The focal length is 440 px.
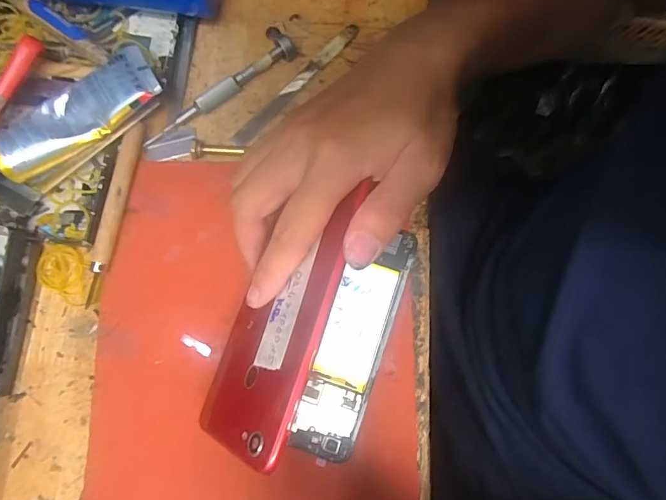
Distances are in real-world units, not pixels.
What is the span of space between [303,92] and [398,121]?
0.128 meters

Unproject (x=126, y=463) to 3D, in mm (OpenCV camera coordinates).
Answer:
(-126, 131, 262)

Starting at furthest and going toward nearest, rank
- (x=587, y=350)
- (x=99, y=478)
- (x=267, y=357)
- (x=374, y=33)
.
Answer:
(x=374, y=33), (x=587, y=350), (x=99, y=478), (x=267, y=357)

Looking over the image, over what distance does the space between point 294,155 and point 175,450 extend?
193mm

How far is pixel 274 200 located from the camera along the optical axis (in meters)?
0.243

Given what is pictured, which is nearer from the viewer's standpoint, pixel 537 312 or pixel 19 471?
pixel 19 471

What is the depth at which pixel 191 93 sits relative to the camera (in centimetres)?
32.0

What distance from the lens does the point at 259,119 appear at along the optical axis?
0.318m

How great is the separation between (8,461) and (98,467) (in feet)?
0.189

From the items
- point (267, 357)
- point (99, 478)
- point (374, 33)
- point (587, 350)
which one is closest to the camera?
point (267, 357)

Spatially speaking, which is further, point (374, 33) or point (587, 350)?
point (374, 33)

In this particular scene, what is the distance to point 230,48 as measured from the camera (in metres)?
0.328

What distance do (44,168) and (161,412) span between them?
17.6 centimetres

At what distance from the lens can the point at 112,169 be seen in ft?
0.949

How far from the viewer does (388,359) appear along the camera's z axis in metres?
0.281

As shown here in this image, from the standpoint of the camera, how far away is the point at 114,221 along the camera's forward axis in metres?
0.283

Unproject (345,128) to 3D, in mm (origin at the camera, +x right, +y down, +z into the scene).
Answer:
(6, -60, 218)

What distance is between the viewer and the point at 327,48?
12.83 inches

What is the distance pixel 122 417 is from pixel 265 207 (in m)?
0.160

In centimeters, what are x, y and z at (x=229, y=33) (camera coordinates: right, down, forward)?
(-7.7, -16.1, 32.9)

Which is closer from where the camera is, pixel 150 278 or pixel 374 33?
pixel 150 278

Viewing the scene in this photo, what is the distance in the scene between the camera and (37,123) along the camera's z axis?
0.906 ft

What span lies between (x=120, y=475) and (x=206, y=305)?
113 mm
